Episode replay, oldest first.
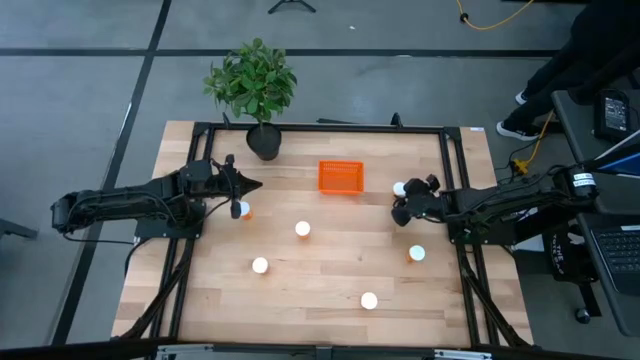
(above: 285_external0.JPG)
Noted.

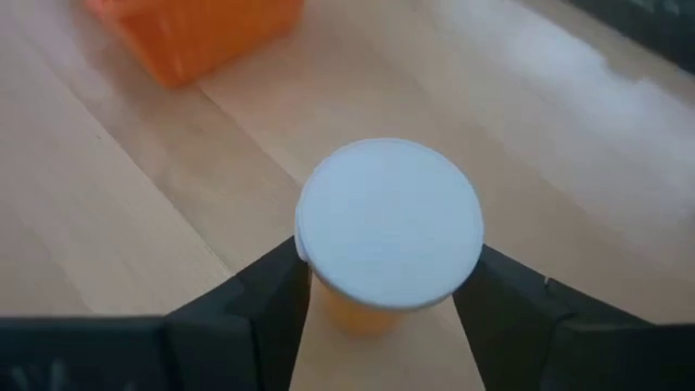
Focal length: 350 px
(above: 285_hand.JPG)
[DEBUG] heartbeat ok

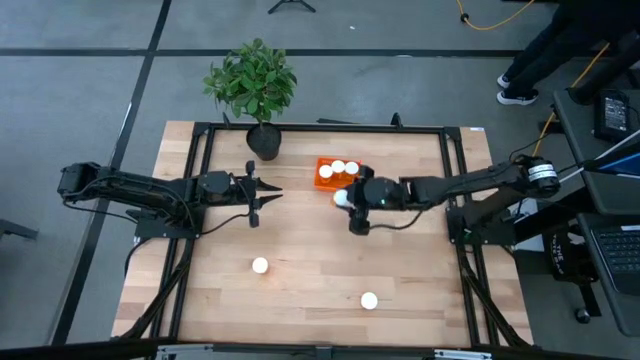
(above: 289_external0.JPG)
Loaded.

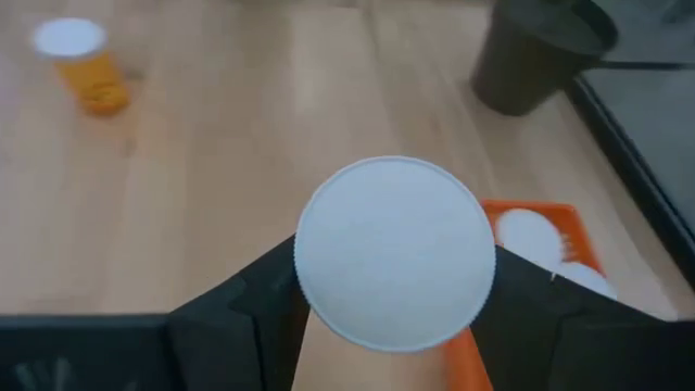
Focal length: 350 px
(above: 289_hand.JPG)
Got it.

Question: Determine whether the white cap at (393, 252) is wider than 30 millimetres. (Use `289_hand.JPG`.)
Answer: yes

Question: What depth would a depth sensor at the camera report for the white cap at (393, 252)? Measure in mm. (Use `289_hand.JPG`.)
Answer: 80 millimetres

